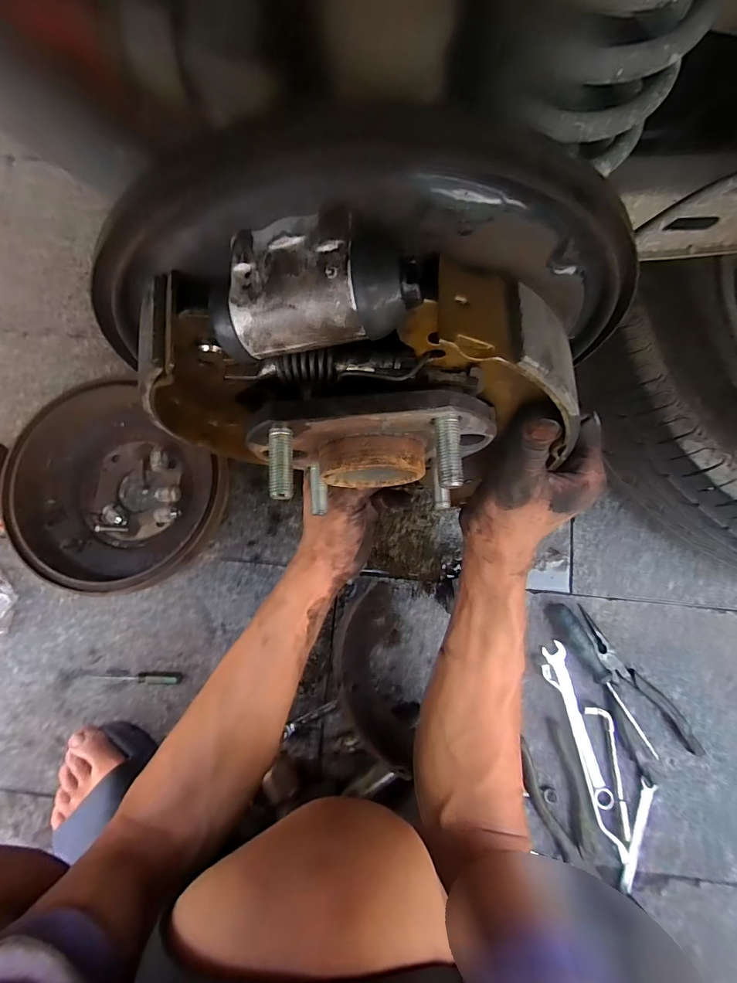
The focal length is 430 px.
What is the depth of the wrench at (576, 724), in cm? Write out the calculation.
Opposite edges: (554, 641), (608, 810)
Actual size across the view ≈ 21.3 cm
Size in pixels = sqrt((608 - 554)^2 + (810 - 641)^2) = 177 px
Distance = focal length * actual size / size in pixels = 430 * 21.3 / 177 = 51.7 cm
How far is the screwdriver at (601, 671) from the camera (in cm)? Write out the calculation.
Opposite edges: (555, 603), (658, 761)
Actual size across the view ≈ 22.9 cm
Size in pixels = sqrt((658 - 555)^2 + (761 - 603)^2) = 189 px
Distance = focal length * actual size / size in pixels = 430 * 22.9 / 189 = 52.1 cm
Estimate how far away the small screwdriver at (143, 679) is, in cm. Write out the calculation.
Opposite edges: (91, 678), (184, 678)
Actual size across the view ≈ 11.6 cm
Size in pixels = 184 - 91 = 93 px
Distance = focal length * actual size / size in pixels = 430 * 11.6 / 93 = 53.6 cm
